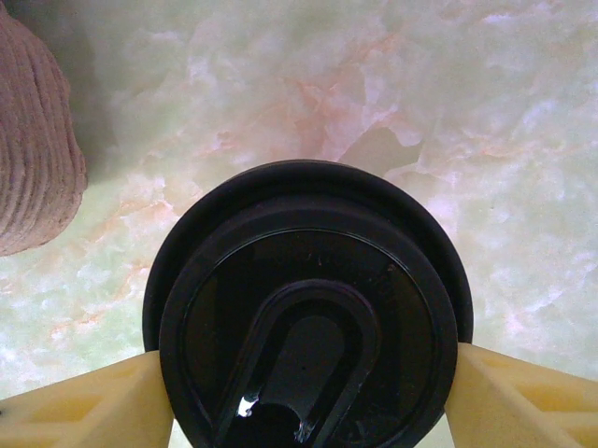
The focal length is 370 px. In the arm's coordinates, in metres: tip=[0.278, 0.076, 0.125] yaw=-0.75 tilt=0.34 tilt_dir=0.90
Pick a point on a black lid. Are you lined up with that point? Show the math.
Black lid: at (308, 317)
Going straight down, the gripper lands at: (308, 366)
Offset right in the picture ≈ 0.001 m
Offset up in the picture ≈ 0.017 m
Picture right, in the arm's axes = (cos(yaw), sin(yaw)) = (cos(-0.75), sin(-0.75)) = (0.732, -0.682)
Picture up, in the arm's axes = (-sin(yaw), cos(yaw)) = (0.682, 0.732)
Move = offset right · picture right + offset up · picture up = 0.001 · (0.732, -0.682) + 0.017 · (0.682, 0.732) = (0.012, 0.012) m
New position = tip + move = (0.278, 0.076) + (0.012, 0.012) = (0.290, 0.088) m
Length of the move = √(0.012² + 0.012²) = 0.017 m
Lined up (within 0.02 m)? 0.017 < 0.02, so yes
